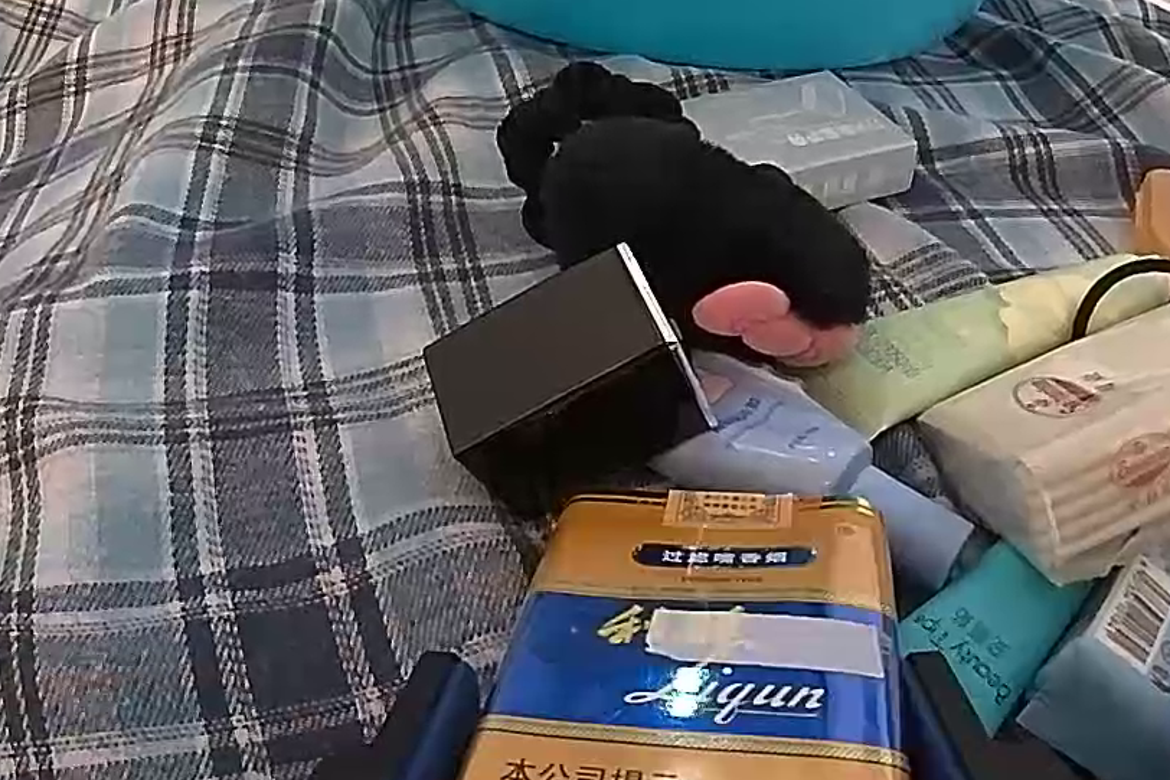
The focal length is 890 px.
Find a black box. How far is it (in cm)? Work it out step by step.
Pixel: (564, 377)
Opposite edges: (449, 445), (676, 331)
Apparent size = sqrt((676 - 449)**2 + (445 - 331)**2) = 254 px
Real size ~ 4.1 cm
Distance from the camera = focal length * real size / apparent size = 890 * 4.1 / 254 = 14.4 cm
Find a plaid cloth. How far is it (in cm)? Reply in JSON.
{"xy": [38, 362], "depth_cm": 14.0}
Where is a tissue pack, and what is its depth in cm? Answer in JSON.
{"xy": [1147, 434], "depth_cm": 13.1}
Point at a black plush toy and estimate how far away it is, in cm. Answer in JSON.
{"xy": [686, 204], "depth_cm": 16.1}
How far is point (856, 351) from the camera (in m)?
0.190
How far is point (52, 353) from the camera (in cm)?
14.3
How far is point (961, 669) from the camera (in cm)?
13.7
